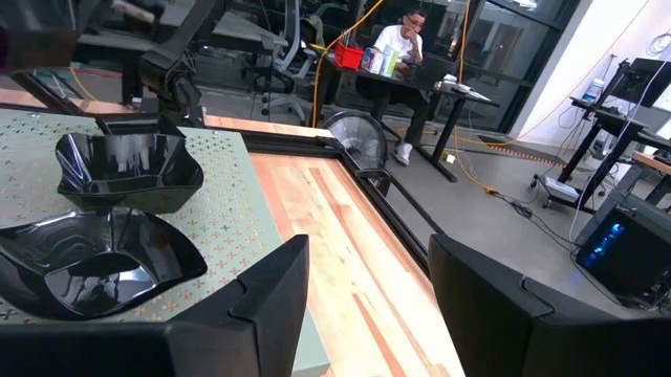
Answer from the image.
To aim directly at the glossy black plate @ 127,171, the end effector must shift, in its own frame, down.
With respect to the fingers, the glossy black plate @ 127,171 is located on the left.
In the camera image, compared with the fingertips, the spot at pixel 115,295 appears lower.
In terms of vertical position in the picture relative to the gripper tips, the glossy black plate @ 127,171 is further up.
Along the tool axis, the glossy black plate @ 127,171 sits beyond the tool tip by 6.8 inches.
